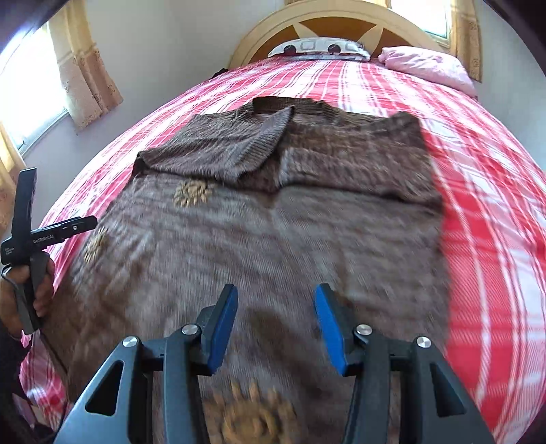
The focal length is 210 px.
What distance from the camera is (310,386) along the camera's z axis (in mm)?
88

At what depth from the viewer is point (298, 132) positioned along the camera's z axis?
254 millimetres

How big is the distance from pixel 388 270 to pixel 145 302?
0.583ft

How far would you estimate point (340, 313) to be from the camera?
3.33 inches

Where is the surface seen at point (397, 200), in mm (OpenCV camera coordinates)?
(104, -28, 154)

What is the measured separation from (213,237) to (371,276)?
0.126 meters

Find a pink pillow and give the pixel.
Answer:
(426, 65)

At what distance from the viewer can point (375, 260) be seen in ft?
0.413

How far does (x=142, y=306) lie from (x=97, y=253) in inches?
4.77

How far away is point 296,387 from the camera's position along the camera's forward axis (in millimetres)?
88

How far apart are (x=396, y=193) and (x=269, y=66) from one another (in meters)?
1.144

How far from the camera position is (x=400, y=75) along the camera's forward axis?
1.955 feet

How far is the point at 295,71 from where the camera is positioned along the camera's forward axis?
652 mm

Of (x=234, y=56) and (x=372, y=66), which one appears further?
(x=234, y=56)

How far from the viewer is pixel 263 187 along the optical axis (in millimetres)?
207

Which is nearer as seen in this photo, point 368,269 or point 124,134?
point 368,269

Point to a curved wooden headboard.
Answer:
(341, 20)

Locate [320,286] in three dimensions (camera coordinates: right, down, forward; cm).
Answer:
(2.5, 2.9, 10.8)

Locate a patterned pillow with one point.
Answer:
(317, 47)

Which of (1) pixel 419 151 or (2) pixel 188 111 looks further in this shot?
(2) pixel 188 111
